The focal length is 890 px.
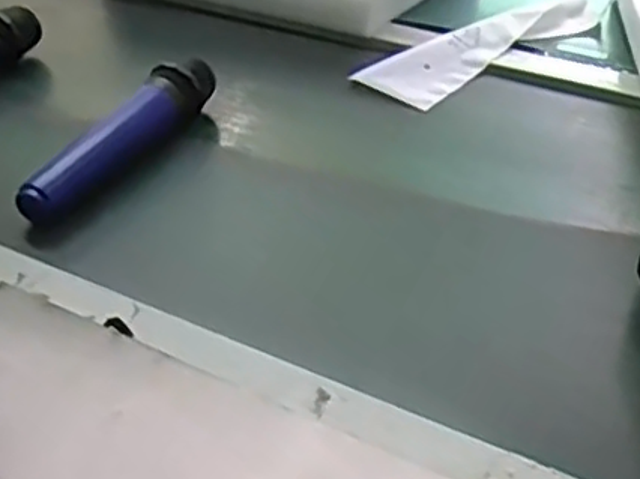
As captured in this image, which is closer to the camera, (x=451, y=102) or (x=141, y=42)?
(x=451, y=102)

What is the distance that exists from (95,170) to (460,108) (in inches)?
12.03

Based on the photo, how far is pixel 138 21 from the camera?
1023 millimetres

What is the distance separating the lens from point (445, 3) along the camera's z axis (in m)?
1.03

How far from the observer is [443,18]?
3.394 feet

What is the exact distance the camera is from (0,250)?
611mm

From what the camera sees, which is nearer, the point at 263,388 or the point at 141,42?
the point at 263,388

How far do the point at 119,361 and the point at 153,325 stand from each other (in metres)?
0.03

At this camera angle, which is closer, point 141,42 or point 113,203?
point 113,203

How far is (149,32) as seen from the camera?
1.03 m

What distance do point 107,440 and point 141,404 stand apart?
26 millimetres

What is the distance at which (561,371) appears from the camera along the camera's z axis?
690 millimetres

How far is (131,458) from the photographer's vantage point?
46.1 cm

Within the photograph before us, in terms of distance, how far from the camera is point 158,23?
3.322 ft

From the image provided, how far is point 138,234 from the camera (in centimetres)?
67.5

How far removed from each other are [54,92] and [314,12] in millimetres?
258

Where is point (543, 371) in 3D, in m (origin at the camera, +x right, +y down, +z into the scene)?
(0.176, 0.104, 0.694)

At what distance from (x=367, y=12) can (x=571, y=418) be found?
41.4cm

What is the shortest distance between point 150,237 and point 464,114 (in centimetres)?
28.1

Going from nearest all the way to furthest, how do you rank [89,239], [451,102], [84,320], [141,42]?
[84,320] → [89,239] → [451,102] → [141,42]

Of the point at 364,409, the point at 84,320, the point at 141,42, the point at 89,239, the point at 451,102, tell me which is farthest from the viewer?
the point at 141,42

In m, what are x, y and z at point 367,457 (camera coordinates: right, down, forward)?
(0.024, 0.108, 0.448)

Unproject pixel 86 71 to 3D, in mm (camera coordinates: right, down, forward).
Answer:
(-236, -171, 919)
